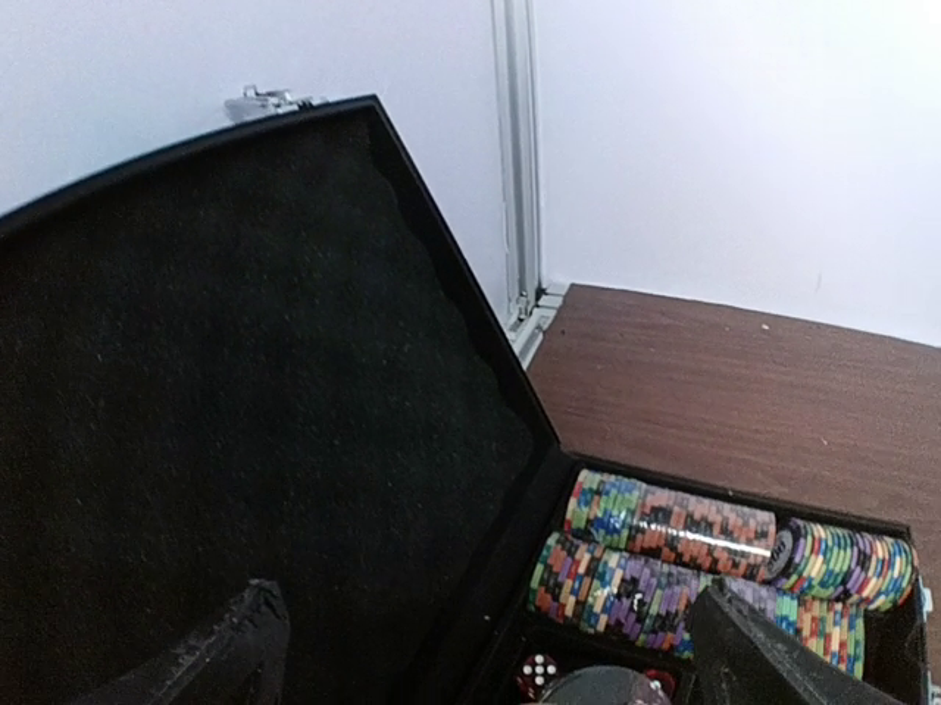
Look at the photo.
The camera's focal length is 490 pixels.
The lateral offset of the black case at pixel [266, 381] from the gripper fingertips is 7 centimeters left.
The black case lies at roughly 15 centimeters from the camera.
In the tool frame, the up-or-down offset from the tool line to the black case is 2 centimeters up.
